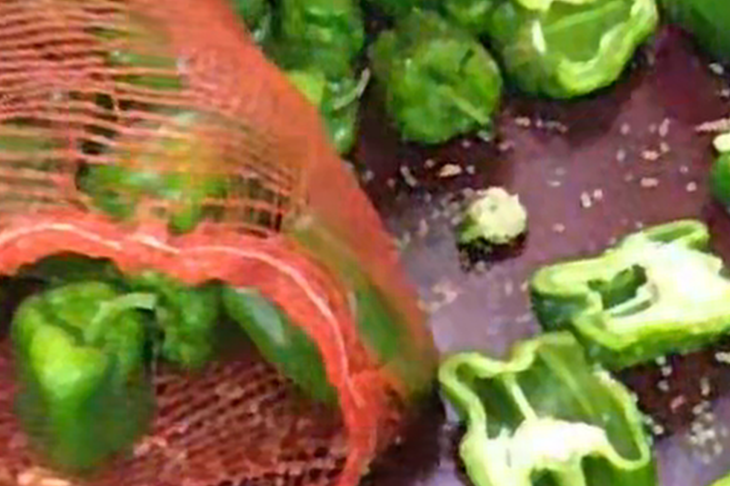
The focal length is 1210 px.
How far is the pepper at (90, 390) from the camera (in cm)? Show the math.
Endpoints: (84, 280), (84, 474)
Real span ~ 8.8 cm
Span in pixels = 474 - 280 = 194 px
Depth = focal length * real span / span in pixels = 1210 * 8.8 / 194 = 54.9 cm
